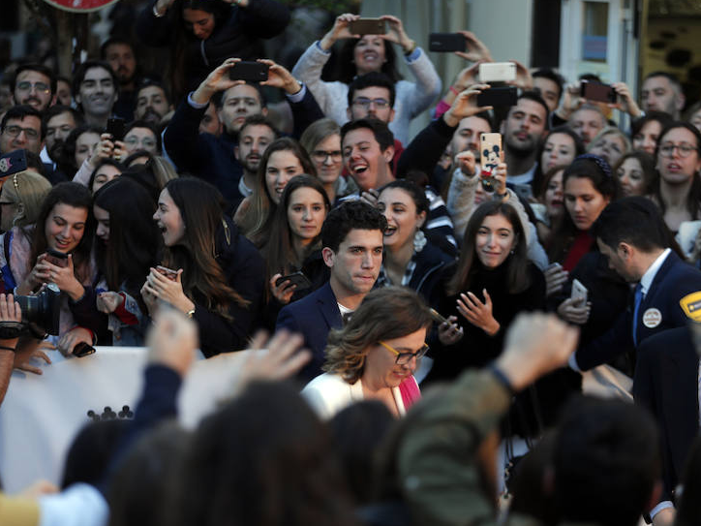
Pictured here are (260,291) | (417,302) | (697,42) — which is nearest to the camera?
(417,302)

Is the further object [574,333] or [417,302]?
[417,302]

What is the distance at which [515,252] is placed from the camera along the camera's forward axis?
1337 centimetres

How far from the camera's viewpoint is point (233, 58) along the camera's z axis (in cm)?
1537

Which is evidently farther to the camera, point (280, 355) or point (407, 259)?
point (407, 259)

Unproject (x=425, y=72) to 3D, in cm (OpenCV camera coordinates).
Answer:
(50, -128, 1695)

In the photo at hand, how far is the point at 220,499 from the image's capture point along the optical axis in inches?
180

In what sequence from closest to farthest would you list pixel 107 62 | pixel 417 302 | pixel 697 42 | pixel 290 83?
pixel 417 302 < pixel 290 83 < pixel 107 62 < pixel 697 42

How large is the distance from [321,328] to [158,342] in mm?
5025

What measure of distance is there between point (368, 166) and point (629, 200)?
105 inches

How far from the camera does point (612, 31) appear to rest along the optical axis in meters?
24.0

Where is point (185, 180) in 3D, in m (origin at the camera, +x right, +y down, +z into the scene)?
(-0.78, -0.39, 11.98)

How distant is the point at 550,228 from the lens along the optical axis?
1517cm

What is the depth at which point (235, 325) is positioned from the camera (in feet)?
38.9

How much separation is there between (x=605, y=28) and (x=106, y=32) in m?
8.07

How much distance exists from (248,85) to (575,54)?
825 cm

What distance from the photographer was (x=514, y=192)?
50.0 feet

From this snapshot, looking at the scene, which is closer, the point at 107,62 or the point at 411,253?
the point at 411,253

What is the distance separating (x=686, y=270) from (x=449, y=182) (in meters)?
4.00

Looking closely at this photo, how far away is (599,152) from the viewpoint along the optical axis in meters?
16.9

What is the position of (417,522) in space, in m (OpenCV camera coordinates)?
(0.14, 0.53, 5.14)

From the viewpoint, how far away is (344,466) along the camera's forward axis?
565 centimetres

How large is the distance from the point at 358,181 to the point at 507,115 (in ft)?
9.03
